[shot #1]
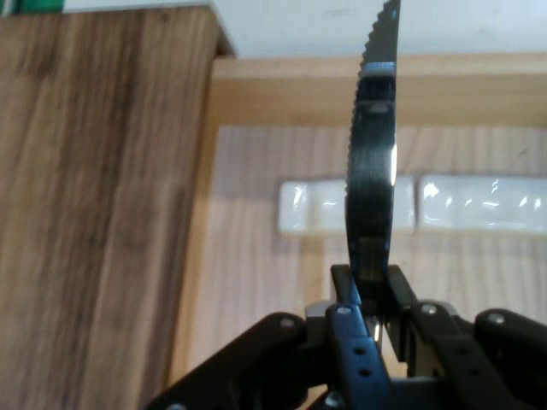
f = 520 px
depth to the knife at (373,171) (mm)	151
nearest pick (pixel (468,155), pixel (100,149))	pixel (100,149)
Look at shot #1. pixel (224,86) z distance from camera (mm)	384
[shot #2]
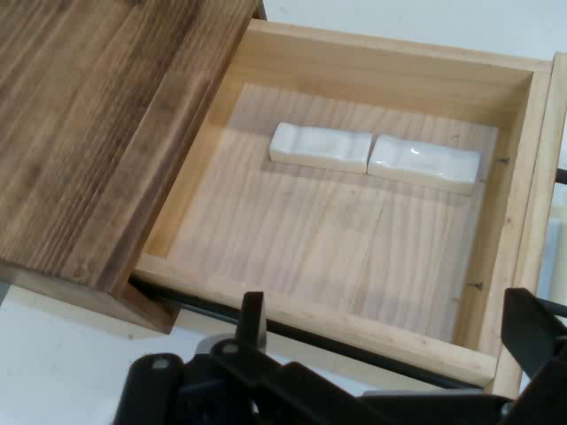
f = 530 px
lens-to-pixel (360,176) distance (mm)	563
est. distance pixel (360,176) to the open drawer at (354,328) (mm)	203
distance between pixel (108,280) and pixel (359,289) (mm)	225
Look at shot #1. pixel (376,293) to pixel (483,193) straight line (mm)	250
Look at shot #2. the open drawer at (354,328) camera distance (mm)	405
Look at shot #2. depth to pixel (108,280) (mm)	427
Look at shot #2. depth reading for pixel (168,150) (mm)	476
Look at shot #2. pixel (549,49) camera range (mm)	628
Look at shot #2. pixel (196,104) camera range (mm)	496
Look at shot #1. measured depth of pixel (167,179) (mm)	337
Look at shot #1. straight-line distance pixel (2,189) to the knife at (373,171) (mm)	300
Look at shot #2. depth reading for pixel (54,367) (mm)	548
